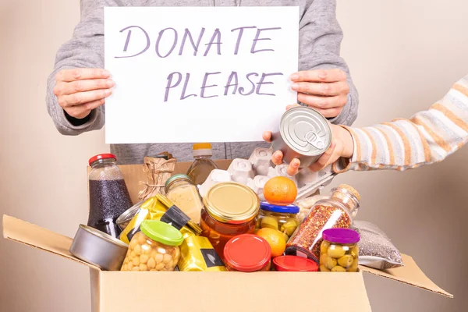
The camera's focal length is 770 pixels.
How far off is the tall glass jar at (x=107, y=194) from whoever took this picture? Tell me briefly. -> Maybe 114.8 cm.
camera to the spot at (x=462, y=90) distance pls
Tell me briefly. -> Its depth is about 128.4 cm.
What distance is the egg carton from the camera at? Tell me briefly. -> Around 121.8 cm.
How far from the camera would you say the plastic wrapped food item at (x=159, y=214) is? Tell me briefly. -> It's about 105.7 cm away.
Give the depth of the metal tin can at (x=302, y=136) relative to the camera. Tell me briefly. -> The camera is 111.6 cm from the metal tin can at (x=302, y=136).
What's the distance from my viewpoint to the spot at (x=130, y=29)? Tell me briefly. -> The camera is 116.3 cm from the spot at (x=130, y=29).
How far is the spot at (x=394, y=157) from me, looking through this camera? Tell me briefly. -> It's about 121.9 cm away.
